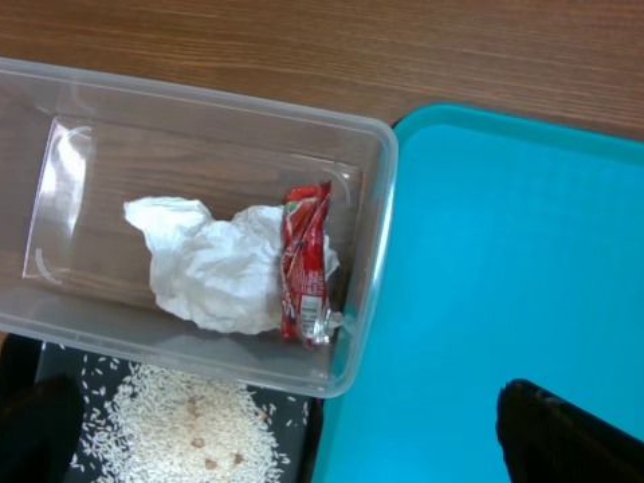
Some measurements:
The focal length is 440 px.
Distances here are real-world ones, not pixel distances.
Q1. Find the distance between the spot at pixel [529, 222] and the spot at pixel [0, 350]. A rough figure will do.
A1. 46 cm

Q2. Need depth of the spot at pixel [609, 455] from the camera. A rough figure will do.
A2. 7 cm

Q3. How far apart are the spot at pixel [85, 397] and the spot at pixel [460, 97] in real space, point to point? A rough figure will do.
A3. 43 cm

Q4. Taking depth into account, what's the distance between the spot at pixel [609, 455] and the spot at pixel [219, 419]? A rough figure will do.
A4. 36 cm

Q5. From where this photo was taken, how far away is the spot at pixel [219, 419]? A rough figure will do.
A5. 37 cm

